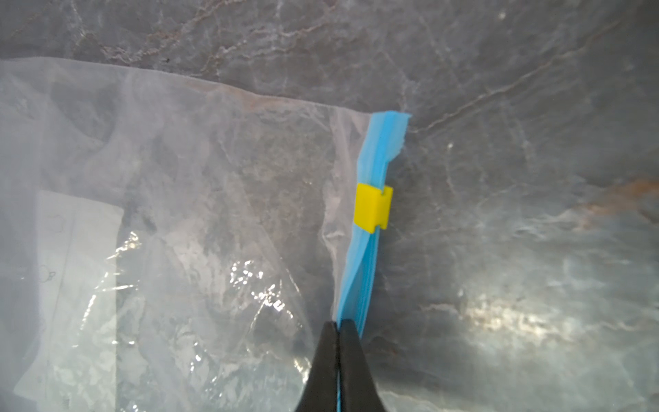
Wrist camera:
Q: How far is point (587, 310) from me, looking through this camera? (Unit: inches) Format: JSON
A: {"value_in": 3.0}
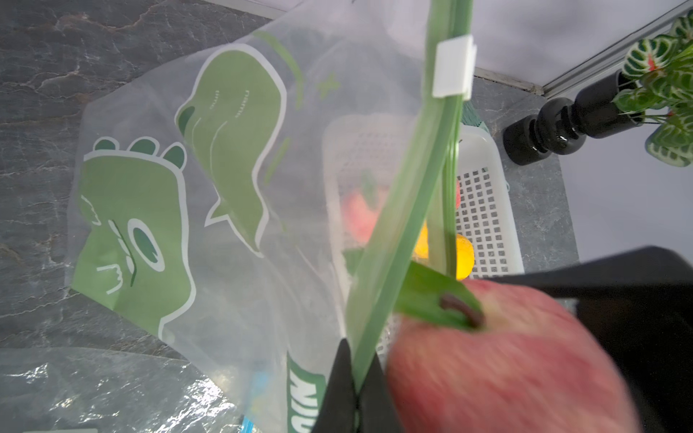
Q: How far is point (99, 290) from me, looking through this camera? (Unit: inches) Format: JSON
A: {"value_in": 9.6}
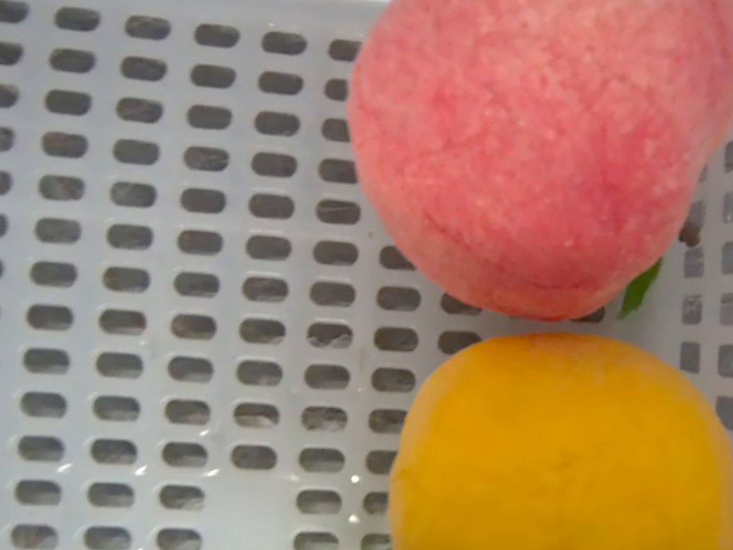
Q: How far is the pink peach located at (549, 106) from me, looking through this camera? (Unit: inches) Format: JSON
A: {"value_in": 3.4}
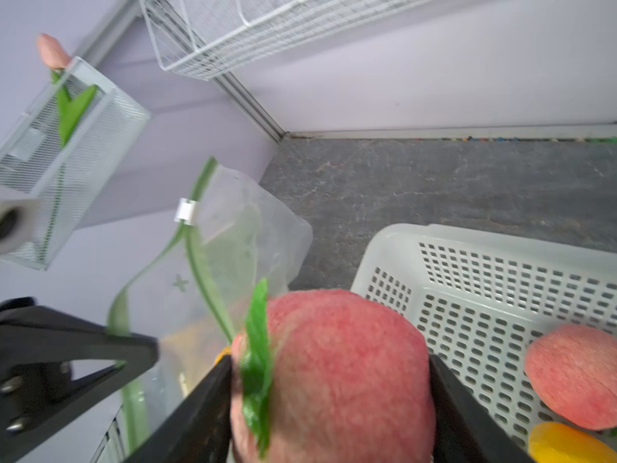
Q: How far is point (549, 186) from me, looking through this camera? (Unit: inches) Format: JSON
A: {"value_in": 11.8}
